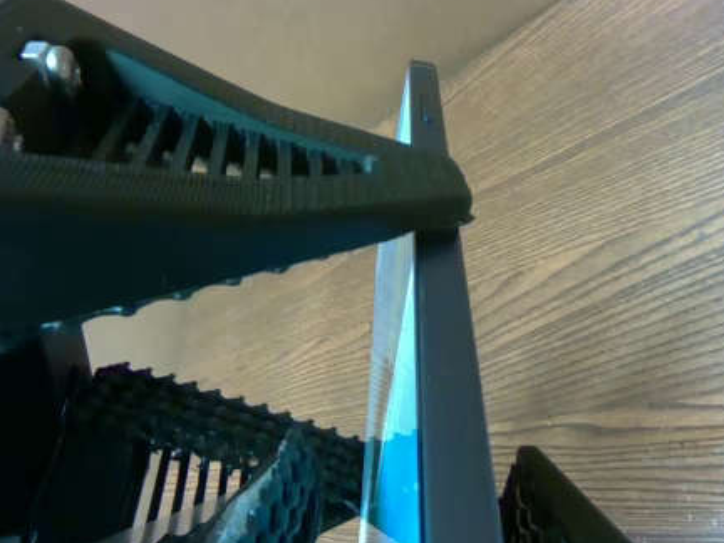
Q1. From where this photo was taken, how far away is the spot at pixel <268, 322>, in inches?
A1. Its depth is about 28.6 inches.

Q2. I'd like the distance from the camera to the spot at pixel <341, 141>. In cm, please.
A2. Roughly 8.8 centimeters from the viewpoint.

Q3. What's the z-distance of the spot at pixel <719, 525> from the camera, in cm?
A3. About 27.3 centimeters from the camera.

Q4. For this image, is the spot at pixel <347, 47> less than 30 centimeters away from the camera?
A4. No

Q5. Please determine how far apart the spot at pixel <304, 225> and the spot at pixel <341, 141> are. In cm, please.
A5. Roughly 2.1 centimeters.

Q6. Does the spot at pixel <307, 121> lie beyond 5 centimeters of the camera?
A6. Yes

